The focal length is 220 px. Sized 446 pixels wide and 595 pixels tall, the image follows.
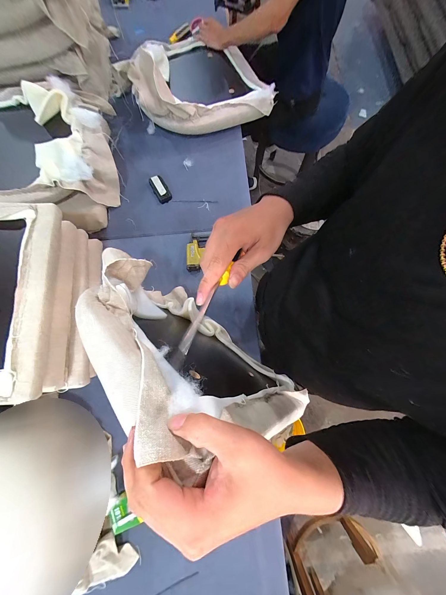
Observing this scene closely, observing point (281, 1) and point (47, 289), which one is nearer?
point (47, 289)

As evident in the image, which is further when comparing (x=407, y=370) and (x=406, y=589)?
(x=406, y=589)

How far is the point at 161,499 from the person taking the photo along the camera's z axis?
0.16 m

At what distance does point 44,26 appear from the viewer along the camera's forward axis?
2.464 feet

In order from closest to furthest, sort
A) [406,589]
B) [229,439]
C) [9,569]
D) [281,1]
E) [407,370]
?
[229,439] < [407,370] < [9,569] < [281,1] < [406,589]

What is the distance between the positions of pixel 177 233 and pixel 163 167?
252 millimetres

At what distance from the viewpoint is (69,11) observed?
0.75m

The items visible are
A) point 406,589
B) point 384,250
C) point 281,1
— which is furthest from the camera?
point 406,589

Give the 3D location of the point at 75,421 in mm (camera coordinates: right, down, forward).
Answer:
(-421, 352, 626)

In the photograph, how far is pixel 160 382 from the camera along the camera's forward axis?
23.1 centimetres

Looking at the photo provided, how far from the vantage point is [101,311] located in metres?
0.35

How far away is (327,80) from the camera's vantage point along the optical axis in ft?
3.09

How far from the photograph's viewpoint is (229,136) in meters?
0.84

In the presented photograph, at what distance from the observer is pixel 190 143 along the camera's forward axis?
819 mm

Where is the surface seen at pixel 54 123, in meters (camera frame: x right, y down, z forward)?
(-0.585, -0.604, 0.761)

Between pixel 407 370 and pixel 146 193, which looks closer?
pixel 407 370

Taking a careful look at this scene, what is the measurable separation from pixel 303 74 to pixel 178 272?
880 millimetres

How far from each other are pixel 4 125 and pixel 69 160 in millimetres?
343

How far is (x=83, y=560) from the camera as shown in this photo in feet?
1.71

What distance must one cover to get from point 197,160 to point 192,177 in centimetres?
6.1

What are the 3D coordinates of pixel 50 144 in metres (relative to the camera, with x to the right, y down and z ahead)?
(-0.532, -0.472, 0.679)

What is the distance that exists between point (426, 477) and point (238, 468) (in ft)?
0.79

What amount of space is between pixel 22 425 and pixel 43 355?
0.23 m
